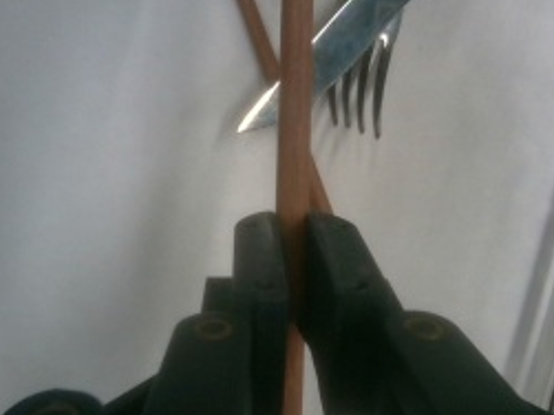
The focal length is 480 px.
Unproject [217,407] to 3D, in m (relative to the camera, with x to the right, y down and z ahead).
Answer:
(-0.007, 0.022, 0.052)

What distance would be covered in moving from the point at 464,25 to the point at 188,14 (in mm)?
102

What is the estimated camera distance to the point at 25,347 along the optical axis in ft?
0.47

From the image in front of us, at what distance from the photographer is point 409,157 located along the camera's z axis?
0.18 meters

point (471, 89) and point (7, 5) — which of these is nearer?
point (7, 5)

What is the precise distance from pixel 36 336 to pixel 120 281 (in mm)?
30

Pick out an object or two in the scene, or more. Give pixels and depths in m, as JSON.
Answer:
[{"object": "brown chopstick", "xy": [294, 120], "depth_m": 0.087}, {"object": "white table", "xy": [56, 228], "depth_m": 0.144}]

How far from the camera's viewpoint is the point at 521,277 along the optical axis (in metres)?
0.19

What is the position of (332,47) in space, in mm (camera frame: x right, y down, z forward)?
(18, -52, 159)

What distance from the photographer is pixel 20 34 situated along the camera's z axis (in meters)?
0.14

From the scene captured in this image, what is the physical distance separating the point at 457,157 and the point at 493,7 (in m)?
0.06

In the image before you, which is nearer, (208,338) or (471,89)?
(208,338)

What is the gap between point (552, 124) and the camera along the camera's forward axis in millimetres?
195

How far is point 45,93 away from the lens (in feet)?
0.47

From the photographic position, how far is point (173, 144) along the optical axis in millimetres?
154

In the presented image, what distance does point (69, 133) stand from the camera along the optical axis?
0.14 meters

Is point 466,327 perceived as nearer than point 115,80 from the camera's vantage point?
No
